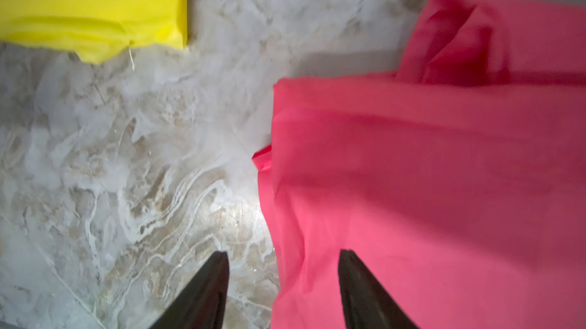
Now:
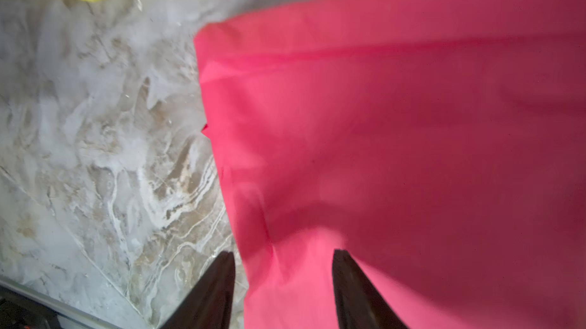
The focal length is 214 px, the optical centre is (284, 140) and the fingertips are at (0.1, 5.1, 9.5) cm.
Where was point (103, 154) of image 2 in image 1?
[87, 178]
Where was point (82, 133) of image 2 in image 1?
[69, 159]
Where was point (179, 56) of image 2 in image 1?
[162, 105]
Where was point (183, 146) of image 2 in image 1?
[159, 172]
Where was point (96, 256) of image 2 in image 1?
[65, 274]
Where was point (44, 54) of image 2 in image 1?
[43, 92]
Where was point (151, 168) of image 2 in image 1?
[130, 190]
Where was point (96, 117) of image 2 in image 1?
[84, 147]
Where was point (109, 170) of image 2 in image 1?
[91, 192]
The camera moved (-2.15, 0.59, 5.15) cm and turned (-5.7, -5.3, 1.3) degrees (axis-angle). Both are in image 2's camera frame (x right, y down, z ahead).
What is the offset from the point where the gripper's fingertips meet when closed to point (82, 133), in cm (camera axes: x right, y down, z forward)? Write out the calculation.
Match in image 1: (69, 159)
Lens distortion: small
Corrected for the turn = (69, 159) rotated by (5.7, 5.3, -1.3) degrees = (107, 141)
Shift in x = 107 - 82 = 25 px
Pixels from centre = 107 - 284 = -177 px
Depth = (focal length * move right - pixels from centre * move ahead) / shift = (214 * (-2.15) - (-177) * 5.15) / 25 = (-460.1 - (-911.55)) / 25 = 451.45 / 25 = 18.1 cm
Right of the camera = (x - centre x) * depth / focal length = (82 - 284) * 18.1 / 214 = -17.1 cm
Down from the camera = (y - centre y) * depth / focal length = (133 - 140) * 18.1 / 214 = -0.6 cm
From the fingertips = (right, down, depth) - fingertips = (-17.1, -0.6, 18.1) - (0.1, 5.1, 9.5) = (-17.2, -5.7, 8.6) cm
Would closing now pinch that exact spot? no
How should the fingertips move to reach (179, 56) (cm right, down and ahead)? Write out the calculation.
Match in image 1: (162, 105)
Lens distortion: small
Corrected for the turn = (162, 105) rotated by (5.7, 5.3, -1.3) degrees = (184, 87)
Shift in y = 87 - 56 = 31 px
Pixels from centre = 87 - 140 = -53 px
Depth = (focal length * move down - pixels from centre * move ahead) / shift = (214 * 0.59 - (-53) * 5.15) / 31 = (126.26 - (-272.95)) / 31 = 399.21 / 31 = 12.9 cm
Right of the camera ~ -6.3 cm
Down from the camera ~ -4.7 cm
From the fingertips = (right, down, depth) - fingertips = (-6.3, -4.7, 12.9) - (0.1, 5.1, 9.5) = (-6.4, -9.8, 3.4) cm
Would closing now pinch that exact spot? no
